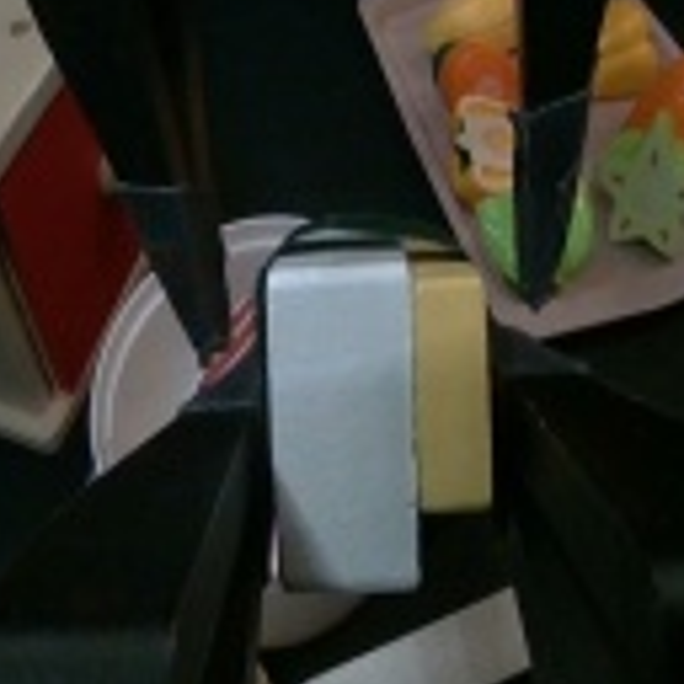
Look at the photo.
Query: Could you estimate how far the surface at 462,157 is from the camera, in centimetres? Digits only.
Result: 39.8
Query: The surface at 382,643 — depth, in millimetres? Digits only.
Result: 309
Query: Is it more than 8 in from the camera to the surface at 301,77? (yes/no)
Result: yes
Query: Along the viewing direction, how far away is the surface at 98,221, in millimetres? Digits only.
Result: 357
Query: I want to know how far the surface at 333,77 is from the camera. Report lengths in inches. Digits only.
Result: 18.4
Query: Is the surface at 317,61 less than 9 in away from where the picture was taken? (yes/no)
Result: no
